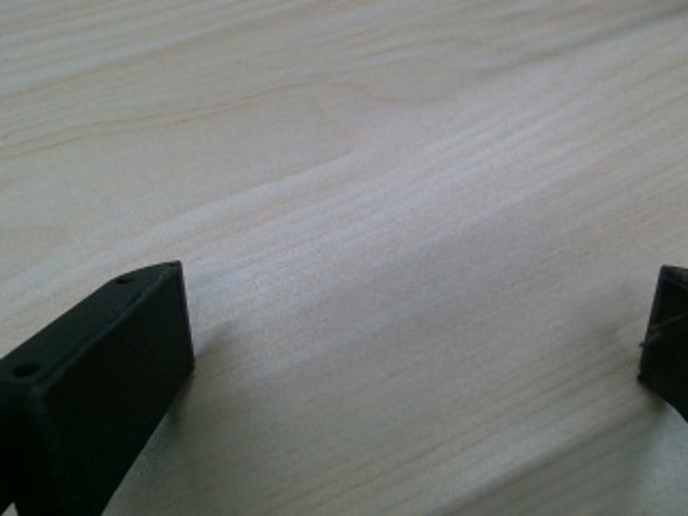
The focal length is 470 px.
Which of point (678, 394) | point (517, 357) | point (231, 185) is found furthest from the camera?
point (231, 185)

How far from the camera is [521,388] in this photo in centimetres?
9.9

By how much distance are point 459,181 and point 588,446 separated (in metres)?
0.069

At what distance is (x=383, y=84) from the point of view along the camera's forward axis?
13.8 cm

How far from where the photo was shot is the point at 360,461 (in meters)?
0.095

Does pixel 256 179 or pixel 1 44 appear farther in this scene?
pixel 1 44

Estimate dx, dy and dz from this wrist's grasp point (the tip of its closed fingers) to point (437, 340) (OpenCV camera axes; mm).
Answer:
(4, 11, -8)

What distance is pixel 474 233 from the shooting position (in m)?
0.116

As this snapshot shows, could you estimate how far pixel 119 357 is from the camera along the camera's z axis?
6.9 centimetres

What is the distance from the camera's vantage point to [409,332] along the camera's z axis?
10.6 cm

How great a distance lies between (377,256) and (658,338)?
0.061 m

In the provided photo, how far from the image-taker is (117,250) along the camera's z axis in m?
0.119

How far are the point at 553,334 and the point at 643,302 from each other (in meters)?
0.024

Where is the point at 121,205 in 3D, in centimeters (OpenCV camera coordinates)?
(-5.7, -1.4, 12.4)

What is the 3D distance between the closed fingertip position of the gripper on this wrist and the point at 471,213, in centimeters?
2.5

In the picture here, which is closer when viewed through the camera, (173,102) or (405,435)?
(405,435)

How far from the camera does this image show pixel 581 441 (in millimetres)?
94

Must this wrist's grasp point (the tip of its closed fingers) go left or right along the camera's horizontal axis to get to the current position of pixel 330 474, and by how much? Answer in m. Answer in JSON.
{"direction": "left", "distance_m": 0.020}

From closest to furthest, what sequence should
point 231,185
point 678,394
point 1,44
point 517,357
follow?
point 678,394, point 517,357, point 231,185, point 1,44

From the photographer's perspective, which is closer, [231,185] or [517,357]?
[517,357]

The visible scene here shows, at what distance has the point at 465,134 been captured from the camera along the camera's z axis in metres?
0.129

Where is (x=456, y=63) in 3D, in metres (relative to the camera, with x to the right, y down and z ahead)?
(0.035, -0.060, 0.141)

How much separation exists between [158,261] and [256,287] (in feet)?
0.085

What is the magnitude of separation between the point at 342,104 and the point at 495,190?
5.1cm

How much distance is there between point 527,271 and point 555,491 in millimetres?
48

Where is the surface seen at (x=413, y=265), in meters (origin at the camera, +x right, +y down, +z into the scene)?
(0.017, 0.002, 0.113)

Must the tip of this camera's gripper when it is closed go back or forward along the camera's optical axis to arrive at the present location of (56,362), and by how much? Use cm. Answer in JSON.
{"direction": "back", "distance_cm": 5.3}
